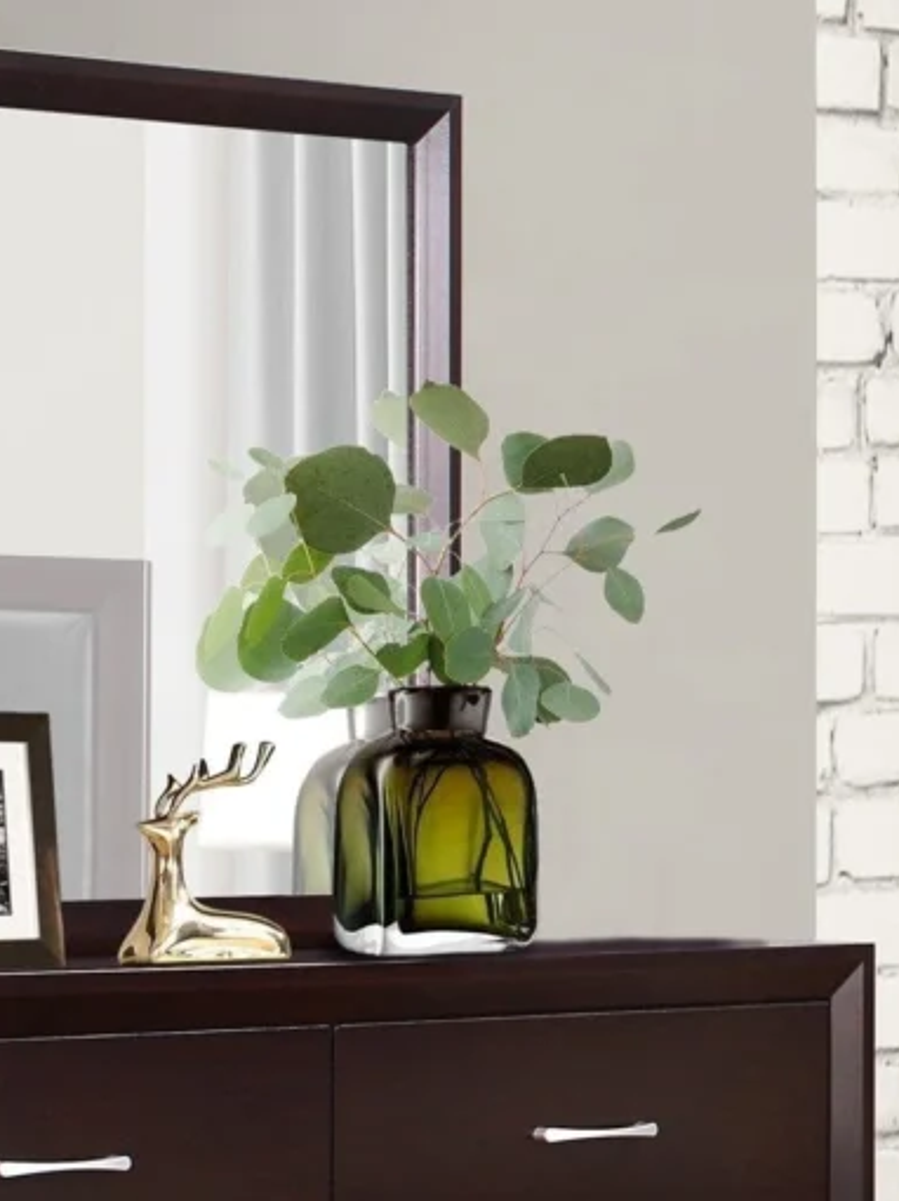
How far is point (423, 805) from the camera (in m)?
3.275
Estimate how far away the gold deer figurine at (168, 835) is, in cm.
320.1
